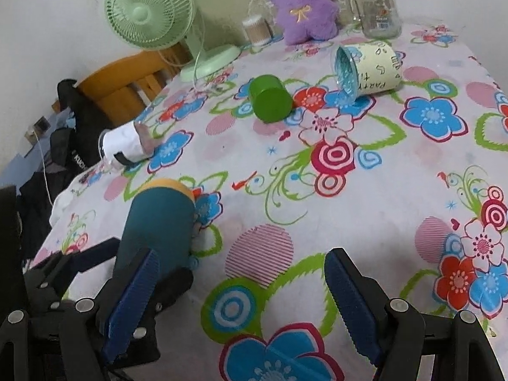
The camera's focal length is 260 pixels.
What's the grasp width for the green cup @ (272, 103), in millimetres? I'd estimate 47 millimetres.
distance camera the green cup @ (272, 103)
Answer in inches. Around 12.3 inches.
